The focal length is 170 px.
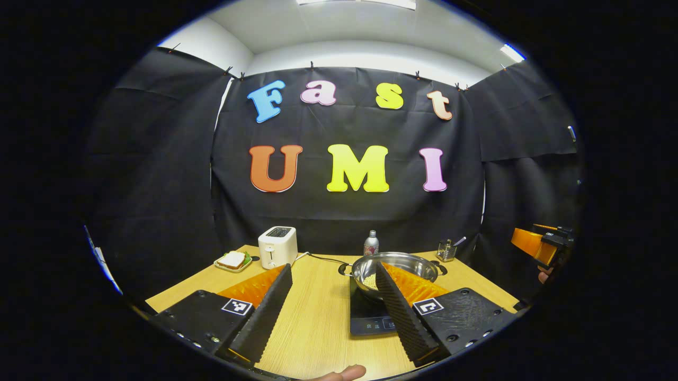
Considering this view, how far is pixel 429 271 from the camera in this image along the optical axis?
1.268ft

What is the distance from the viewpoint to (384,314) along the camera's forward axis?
0.29 meters

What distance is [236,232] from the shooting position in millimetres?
846

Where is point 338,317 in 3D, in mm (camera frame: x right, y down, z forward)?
(0, 376, 338)

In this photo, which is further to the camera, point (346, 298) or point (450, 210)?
point (450, 210)

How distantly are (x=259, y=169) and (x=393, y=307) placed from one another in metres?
0.95

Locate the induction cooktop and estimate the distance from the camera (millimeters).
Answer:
(365, 317), 289 millimeters

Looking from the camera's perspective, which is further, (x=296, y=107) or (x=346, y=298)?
(x=296, y=107)

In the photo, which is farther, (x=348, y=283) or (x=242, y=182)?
(x=242, y=182)

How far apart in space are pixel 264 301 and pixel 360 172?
875 mm

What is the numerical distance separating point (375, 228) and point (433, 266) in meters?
0.50

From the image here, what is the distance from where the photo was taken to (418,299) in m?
0.07

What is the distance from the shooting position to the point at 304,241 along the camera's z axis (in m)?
0.88

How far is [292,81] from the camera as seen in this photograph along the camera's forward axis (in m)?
0.86

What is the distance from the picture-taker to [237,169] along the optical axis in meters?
0.85

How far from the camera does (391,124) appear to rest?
906 mm

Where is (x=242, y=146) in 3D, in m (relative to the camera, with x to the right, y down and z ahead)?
(-0.562, -0.314, 0.851)

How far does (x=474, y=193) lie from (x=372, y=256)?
2.886ft
